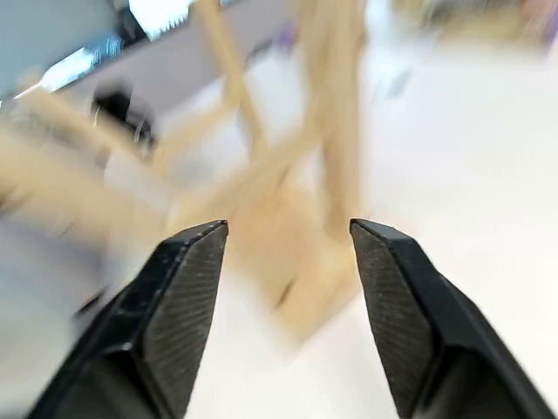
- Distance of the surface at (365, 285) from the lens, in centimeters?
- 8.9 cm
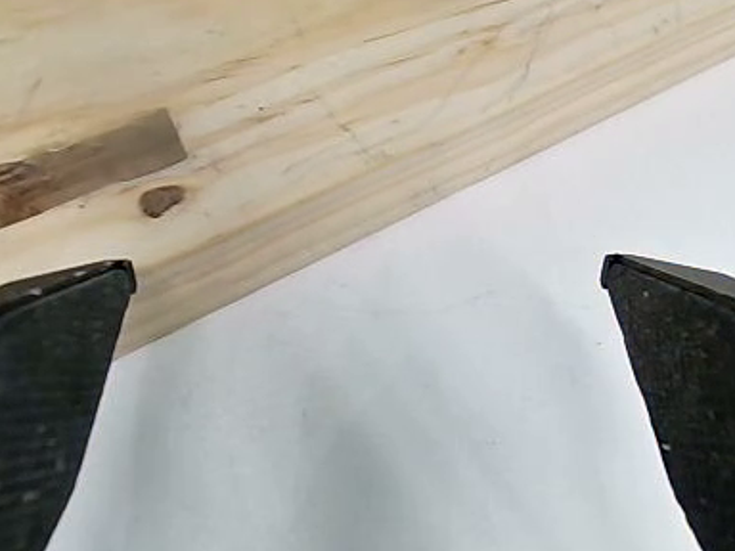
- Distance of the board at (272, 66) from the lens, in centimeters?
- 13.9 cm
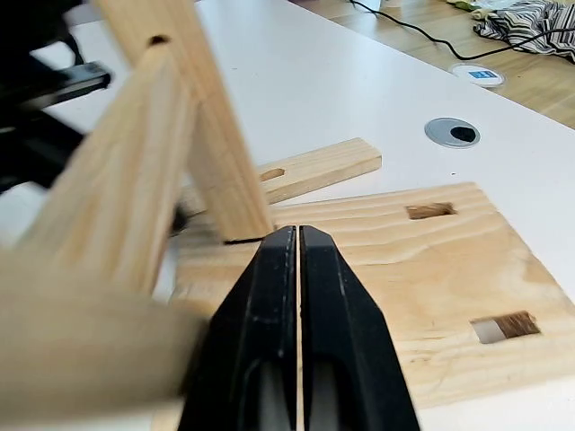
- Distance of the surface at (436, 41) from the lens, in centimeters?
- 55.6 cm
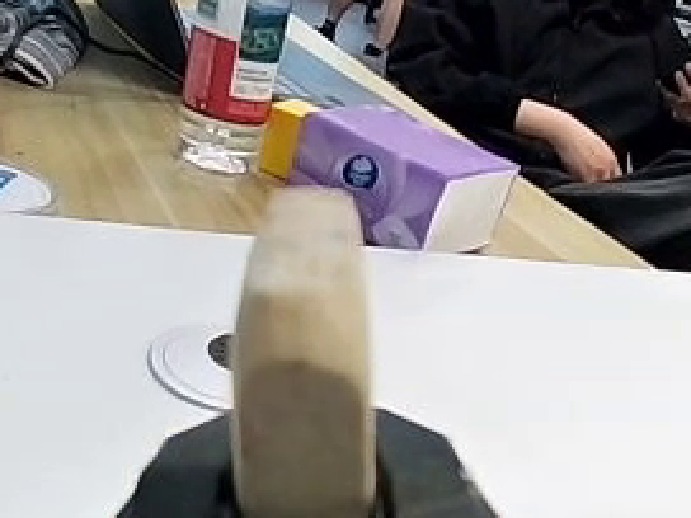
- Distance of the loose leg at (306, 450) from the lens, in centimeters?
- 6.5 cm
